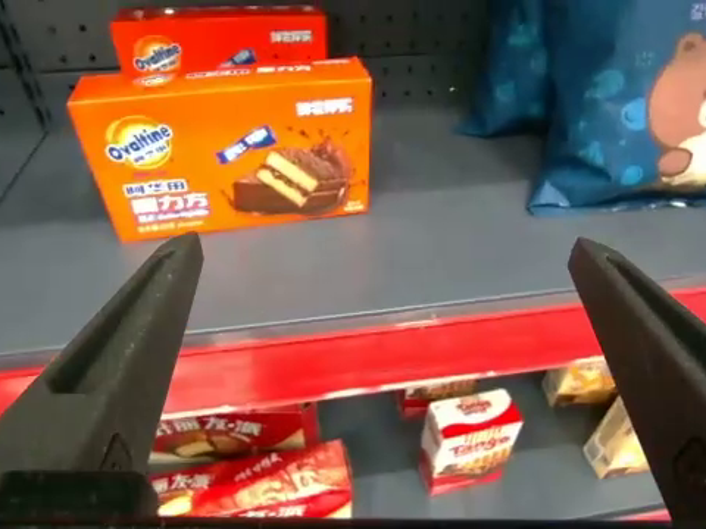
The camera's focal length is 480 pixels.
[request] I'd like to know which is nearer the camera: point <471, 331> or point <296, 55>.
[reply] The closer one is point <471, 331>.
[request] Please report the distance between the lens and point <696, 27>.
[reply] It's 307 mm away.
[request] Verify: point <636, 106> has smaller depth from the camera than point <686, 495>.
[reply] nope
